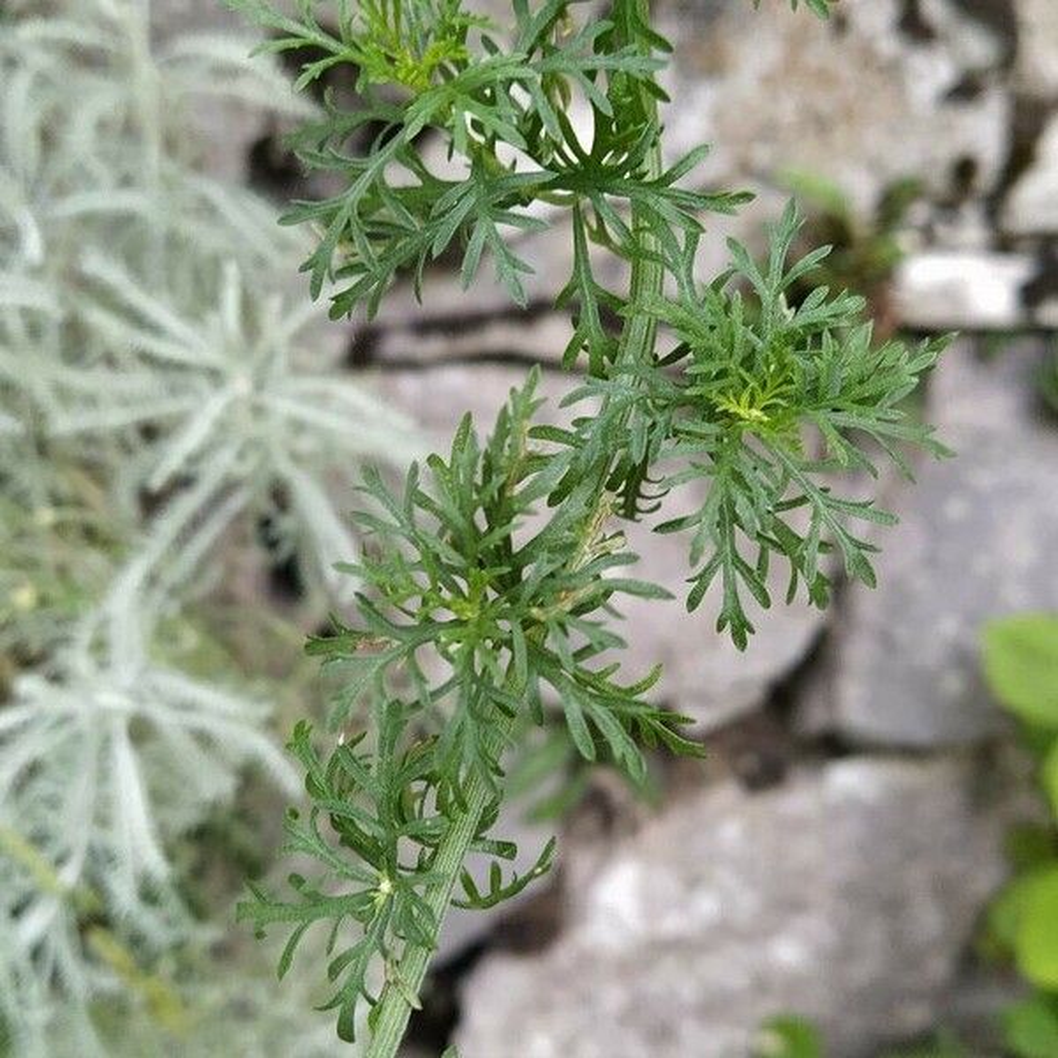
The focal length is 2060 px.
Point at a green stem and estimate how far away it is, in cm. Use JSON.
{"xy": [438, 905], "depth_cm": 28.5}
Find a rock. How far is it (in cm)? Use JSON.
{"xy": [663, 561], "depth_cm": 51.2}
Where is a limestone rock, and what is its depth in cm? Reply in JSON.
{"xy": [759, 923], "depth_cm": 54.5}
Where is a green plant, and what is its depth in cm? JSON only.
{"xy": [856, 233], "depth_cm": 50.8}
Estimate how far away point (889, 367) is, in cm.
28.0
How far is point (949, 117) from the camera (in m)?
0.51
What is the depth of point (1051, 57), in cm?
49.7
